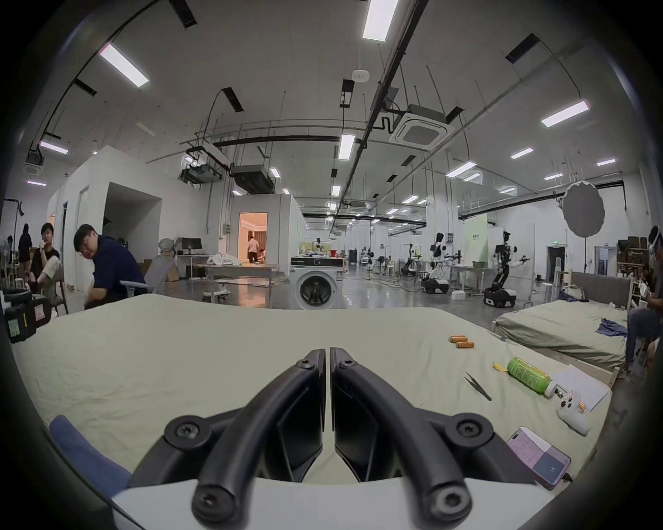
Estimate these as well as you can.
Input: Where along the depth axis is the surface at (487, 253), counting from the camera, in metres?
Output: 3.945 metres
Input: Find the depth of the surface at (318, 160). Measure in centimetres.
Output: 799.1 centimetres
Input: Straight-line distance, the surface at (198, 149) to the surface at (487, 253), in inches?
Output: 317.2 inches
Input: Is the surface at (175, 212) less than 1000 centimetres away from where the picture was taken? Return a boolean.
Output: true
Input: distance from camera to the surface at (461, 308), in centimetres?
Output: 305.9 centimetres
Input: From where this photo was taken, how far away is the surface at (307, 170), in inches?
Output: 341.0 inches
